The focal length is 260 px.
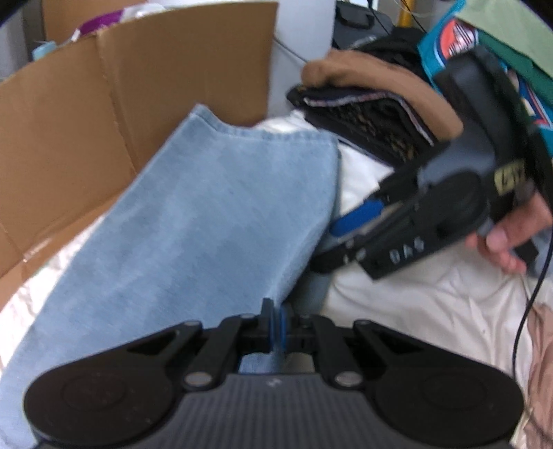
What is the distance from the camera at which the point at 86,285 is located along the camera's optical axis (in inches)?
6.66

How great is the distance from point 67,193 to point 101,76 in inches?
5.91

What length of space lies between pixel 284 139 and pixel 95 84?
0.226 meters

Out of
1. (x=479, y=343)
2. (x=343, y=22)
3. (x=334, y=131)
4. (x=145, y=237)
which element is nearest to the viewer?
(x=479, y=343)

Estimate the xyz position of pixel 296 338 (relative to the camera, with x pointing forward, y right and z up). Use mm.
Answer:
(92, 8, -40)

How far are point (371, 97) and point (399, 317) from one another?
8.77 inches

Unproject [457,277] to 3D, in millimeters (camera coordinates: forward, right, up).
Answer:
(179, 160, -38)

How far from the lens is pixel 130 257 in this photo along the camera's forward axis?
192mm

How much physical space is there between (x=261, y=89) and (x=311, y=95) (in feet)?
0.236

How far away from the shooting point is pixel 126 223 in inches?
8.14

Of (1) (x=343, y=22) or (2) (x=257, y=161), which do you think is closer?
(2) (x=257, y=161)

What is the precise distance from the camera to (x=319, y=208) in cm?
22.1

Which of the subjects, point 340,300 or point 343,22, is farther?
point 343,22

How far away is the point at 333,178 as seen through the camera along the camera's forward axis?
0.241 m

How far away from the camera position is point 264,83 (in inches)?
12.23

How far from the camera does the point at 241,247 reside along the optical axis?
20.2cm

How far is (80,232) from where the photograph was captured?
0.241 meters

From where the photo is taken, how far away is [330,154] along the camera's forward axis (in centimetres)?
25.8

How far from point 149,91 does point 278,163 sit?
0.548 feet

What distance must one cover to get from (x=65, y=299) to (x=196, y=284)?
0.412 ft

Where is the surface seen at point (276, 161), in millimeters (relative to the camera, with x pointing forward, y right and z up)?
(260, 1, 77)

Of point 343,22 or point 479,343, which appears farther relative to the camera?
point 343,22

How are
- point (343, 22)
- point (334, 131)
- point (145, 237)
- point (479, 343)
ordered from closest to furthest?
1. point (479, 343)
2. point (145, 237)
3. point (334, 131)
4. point (343, 22)
